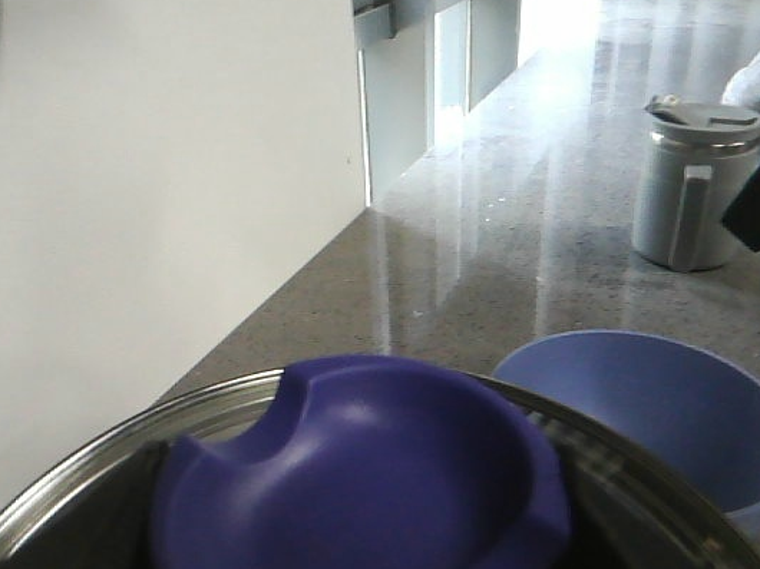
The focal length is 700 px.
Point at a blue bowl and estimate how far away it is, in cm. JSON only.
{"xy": [380, 523], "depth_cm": 10.3}
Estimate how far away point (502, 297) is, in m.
0.593
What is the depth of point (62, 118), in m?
0.380
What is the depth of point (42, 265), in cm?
38.3
